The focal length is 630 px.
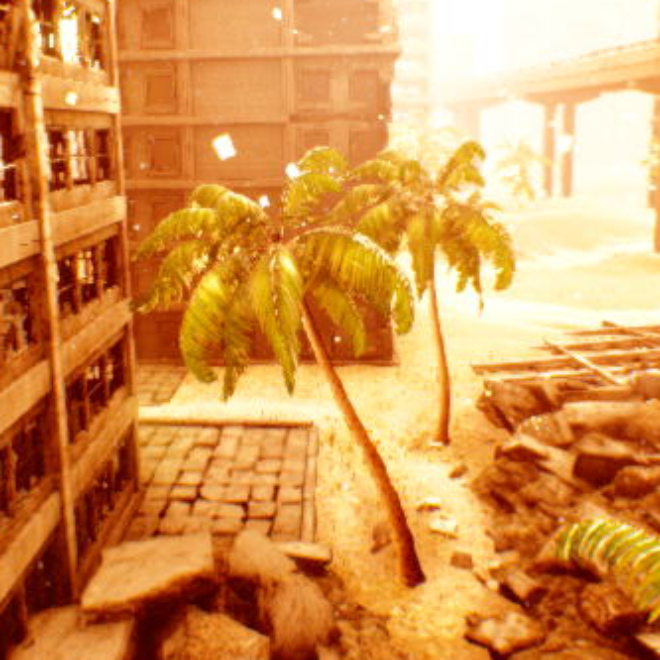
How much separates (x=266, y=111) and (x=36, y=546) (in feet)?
72.0

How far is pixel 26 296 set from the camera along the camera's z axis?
12997mm

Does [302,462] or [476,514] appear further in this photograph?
[302,462]

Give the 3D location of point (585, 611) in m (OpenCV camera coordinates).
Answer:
(5.59, 6.02, 15.66)

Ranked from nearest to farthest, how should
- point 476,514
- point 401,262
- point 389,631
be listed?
point 389,631 < point 476,514 < point 401,262

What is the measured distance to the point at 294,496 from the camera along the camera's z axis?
20.7 meters

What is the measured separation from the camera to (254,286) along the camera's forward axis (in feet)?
49.1

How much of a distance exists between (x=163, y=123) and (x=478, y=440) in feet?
65.4

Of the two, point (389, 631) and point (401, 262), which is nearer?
point (389, 631)

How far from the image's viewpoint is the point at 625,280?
200 ft

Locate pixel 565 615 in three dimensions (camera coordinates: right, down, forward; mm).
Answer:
(5236, 6212, 15903)

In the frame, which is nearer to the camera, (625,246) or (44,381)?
(44,381)

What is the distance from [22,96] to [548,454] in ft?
59.4

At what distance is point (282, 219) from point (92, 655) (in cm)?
1067

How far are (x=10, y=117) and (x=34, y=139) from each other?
0.61 metres

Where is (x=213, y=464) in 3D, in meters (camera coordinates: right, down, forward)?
(-4.07, 4.39, 22.51)

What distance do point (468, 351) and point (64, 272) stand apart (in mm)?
22907

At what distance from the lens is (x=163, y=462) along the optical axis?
2255cm

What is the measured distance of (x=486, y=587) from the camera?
16.9 meters

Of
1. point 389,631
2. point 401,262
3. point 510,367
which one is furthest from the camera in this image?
point 401,262

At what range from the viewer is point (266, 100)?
95.7 ft

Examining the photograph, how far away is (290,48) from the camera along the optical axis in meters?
28.1

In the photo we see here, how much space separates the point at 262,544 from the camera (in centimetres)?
1666
